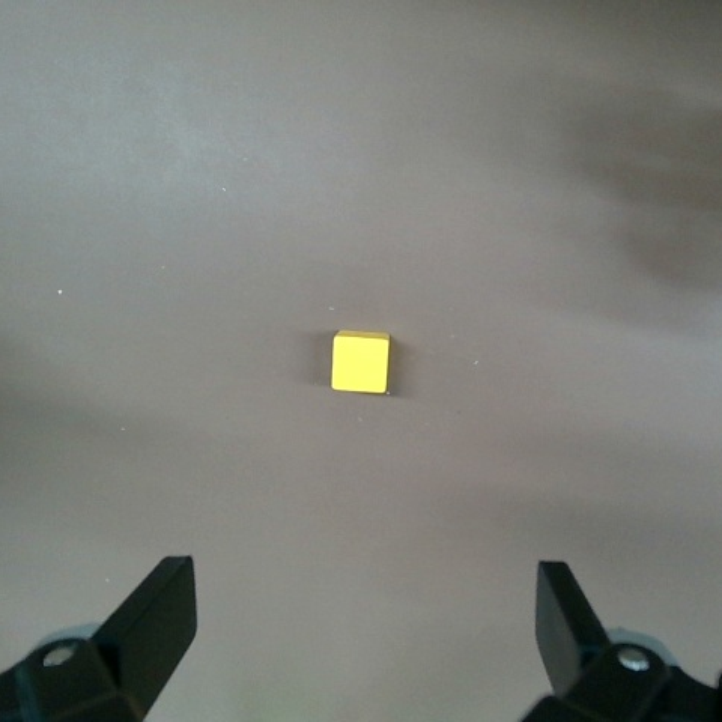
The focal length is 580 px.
Estimate how far the yellow block sits to the left or right of the gripper tips.
Around 1.1 in to the left.
I need the approach-axis distance from the fingertips to the yellow block.
Approximately 14.4 in.
